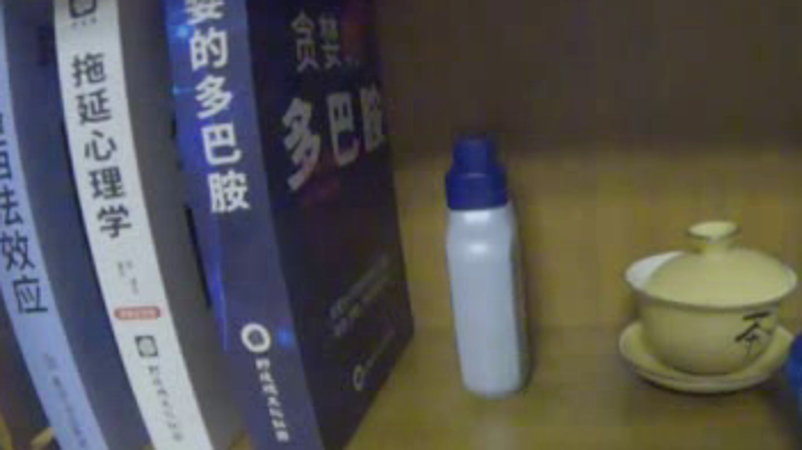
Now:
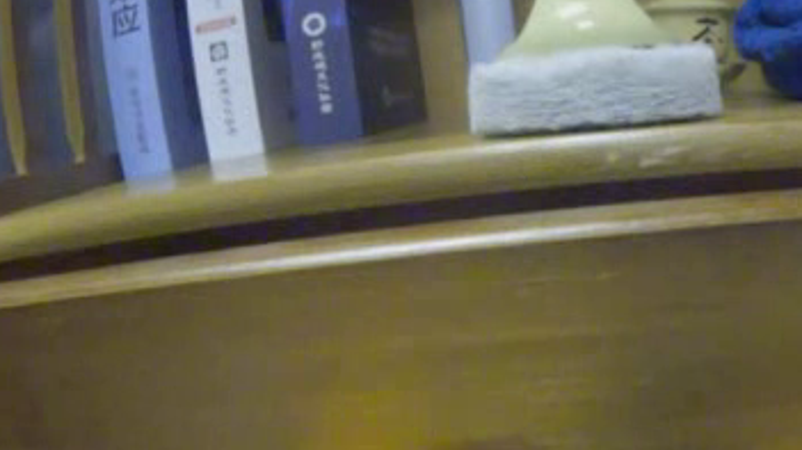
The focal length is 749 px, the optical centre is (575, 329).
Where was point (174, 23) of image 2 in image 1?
[90, 298]
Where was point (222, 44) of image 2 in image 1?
[149, 338]
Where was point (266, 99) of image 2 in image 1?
[211, 409]
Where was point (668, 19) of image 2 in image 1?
[706, 322]
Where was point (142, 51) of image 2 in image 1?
[56, 336]
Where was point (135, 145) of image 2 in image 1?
[73, 438]
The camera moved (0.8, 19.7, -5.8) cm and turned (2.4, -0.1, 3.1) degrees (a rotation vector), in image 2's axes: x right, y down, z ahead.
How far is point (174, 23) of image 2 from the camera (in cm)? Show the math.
Same point in image 1: (90, 298)
Lens distortion: too large to triangulate
Depth ≈ 33.3 cm
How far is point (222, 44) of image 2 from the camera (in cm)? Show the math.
Same point in image 1: (149, 338)
Lens distortion: too large to triangulate
Depth ≈ 33.4 cm
